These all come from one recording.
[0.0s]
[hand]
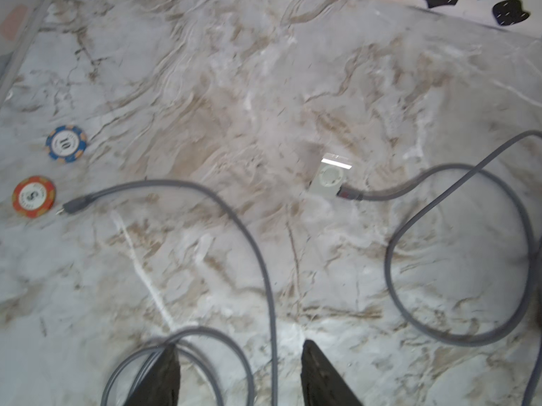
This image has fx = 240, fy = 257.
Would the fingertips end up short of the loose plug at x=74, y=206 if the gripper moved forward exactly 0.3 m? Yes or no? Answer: no
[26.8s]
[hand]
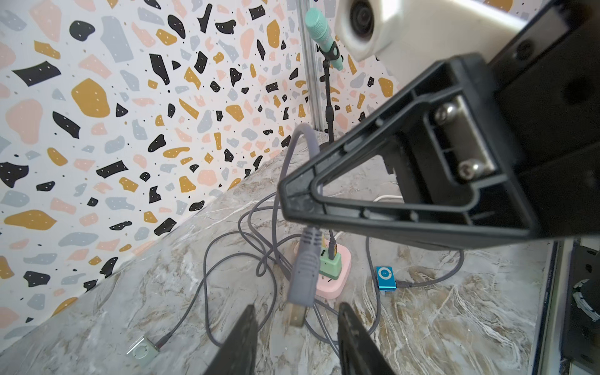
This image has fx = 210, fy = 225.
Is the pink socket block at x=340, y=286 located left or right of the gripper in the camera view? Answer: right
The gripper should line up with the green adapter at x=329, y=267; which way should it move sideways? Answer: right
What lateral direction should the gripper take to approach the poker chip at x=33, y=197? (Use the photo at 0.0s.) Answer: left
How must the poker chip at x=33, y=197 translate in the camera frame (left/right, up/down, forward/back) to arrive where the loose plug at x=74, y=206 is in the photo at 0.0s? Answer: right: 0.046 m / down: 0.010 m / back: 0.008 m
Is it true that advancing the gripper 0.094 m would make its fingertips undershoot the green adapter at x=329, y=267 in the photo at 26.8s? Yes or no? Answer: yes
